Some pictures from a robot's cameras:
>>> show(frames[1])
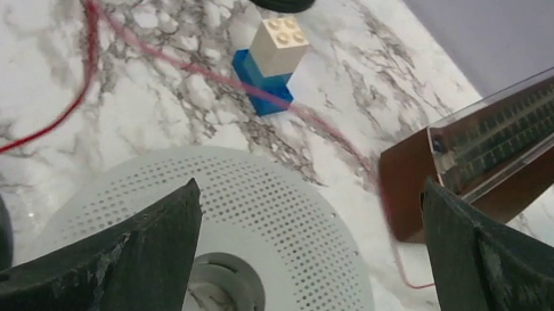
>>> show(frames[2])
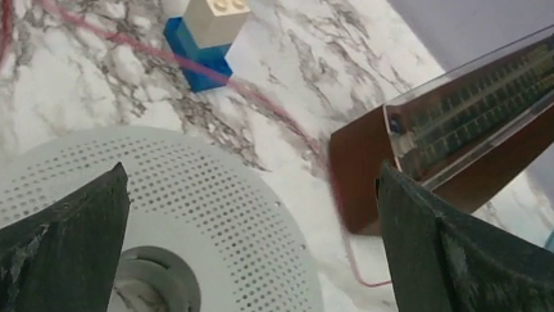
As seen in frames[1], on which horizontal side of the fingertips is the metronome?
right
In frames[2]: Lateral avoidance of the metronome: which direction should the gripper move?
left
